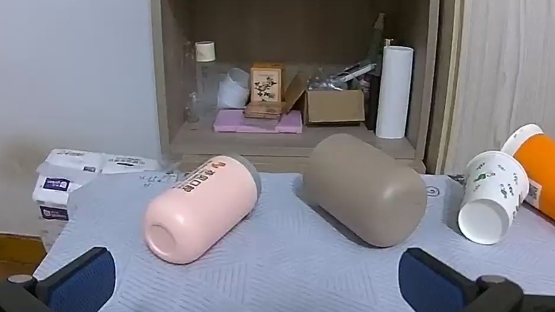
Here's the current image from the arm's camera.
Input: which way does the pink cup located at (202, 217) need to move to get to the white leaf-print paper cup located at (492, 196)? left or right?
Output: right
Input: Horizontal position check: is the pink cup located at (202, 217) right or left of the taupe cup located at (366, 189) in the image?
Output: left
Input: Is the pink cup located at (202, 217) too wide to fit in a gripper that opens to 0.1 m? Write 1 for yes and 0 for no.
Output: 0
